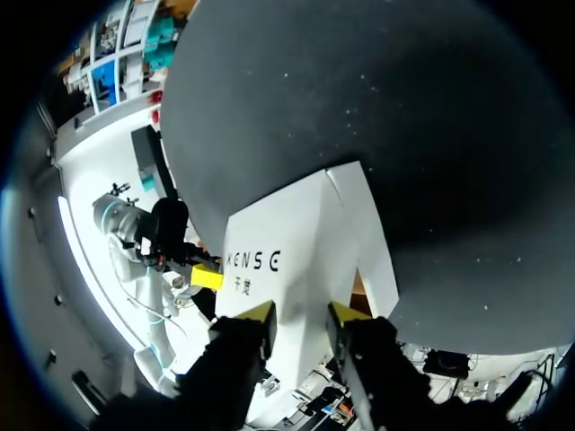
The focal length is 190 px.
Please determine whether the white paper bag at (287, 243) is closer to the camera than the point at (311, 318).
No.

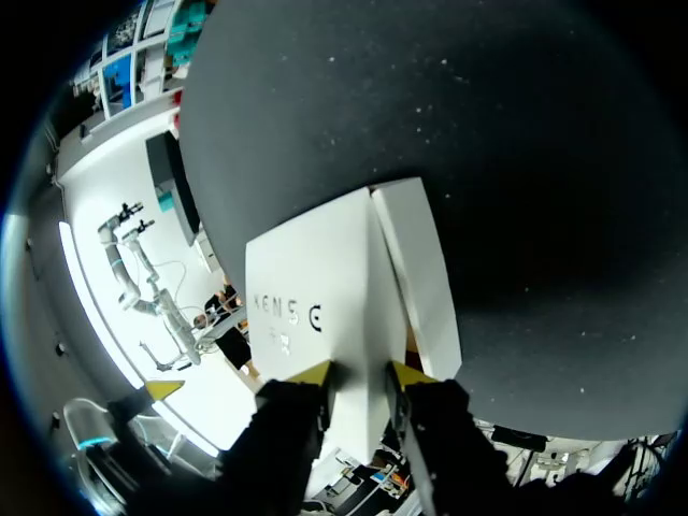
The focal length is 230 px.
Please determine whether the white box at (312, 289) is closer to the camera than the point at (200, 187).
Yes.

